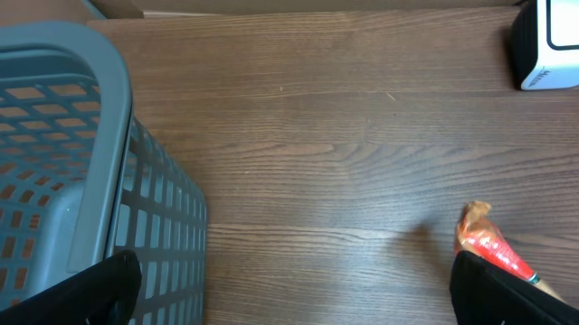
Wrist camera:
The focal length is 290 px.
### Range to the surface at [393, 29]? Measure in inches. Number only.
19.5

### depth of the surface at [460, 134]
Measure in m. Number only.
0.428

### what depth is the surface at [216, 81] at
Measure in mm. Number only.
497

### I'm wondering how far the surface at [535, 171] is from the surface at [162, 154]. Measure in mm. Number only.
474

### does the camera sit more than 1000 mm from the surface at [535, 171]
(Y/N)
N

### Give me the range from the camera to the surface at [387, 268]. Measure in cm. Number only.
38.3

